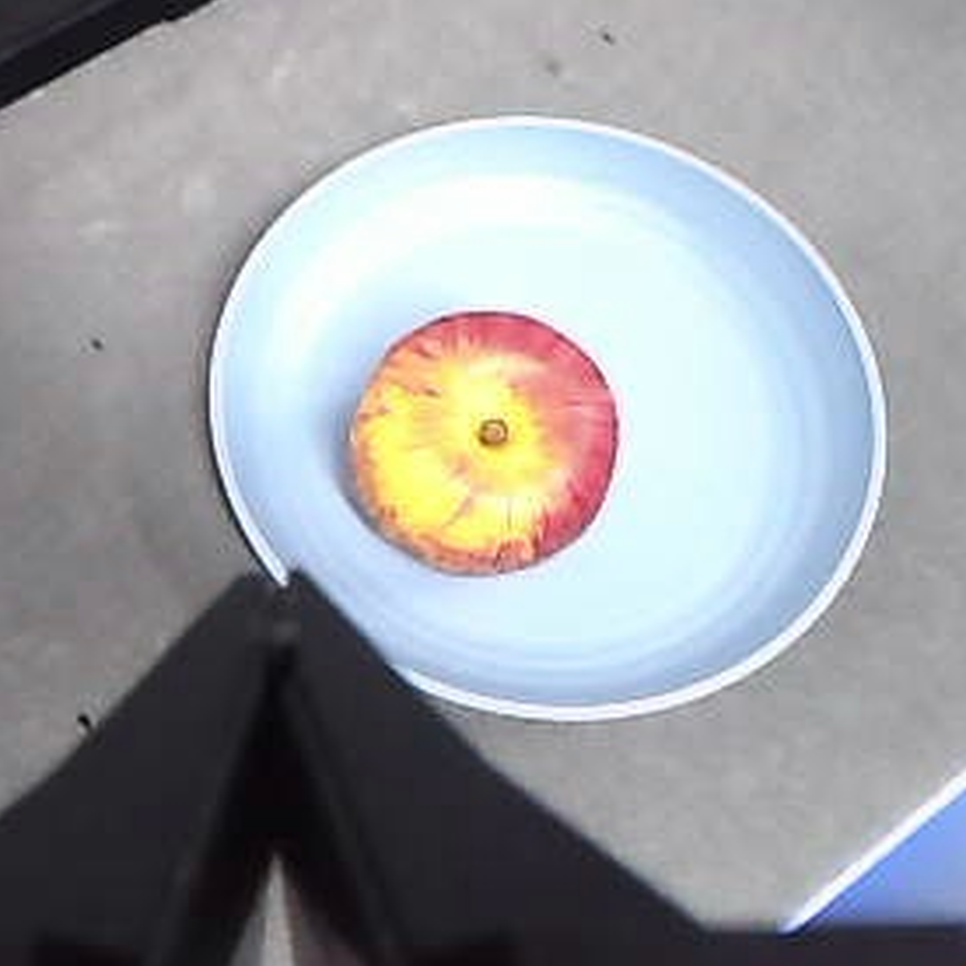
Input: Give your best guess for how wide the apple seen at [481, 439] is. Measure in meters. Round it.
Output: about 0.08 meters
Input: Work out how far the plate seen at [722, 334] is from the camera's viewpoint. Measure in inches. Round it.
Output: about 20 inches
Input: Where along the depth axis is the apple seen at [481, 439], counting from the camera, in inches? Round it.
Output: about 18 inches
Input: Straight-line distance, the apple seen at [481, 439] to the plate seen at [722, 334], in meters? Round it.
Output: about 0.10 meters
